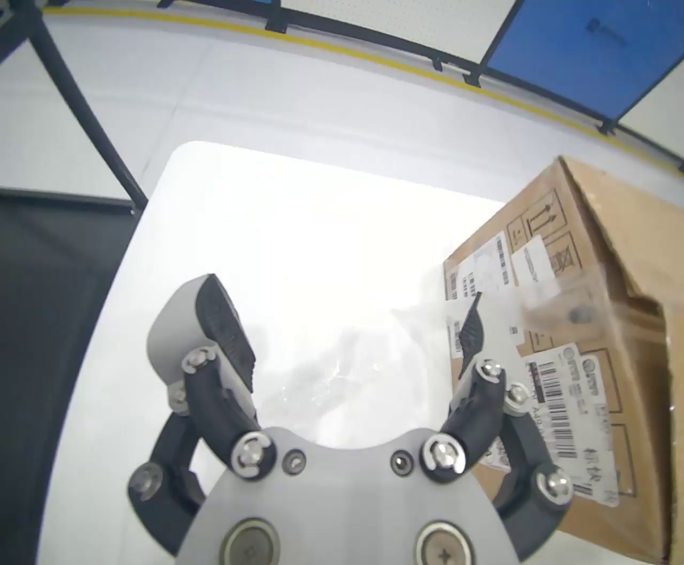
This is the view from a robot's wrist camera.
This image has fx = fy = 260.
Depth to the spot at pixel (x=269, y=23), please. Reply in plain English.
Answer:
Around 5.3ft.
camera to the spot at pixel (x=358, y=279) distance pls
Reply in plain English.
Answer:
I'd say 0.9ft.
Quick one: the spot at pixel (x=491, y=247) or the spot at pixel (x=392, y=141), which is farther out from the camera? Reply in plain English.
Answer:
The spot at pixel (x=392, y=141) is deeper.
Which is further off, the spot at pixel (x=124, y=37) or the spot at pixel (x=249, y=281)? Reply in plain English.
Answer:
I'd go with the spot at pixel (x=124, y=37).
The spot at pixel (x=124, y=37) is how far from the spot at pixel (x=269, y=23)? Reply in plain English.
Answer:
It's about 2.9ft.
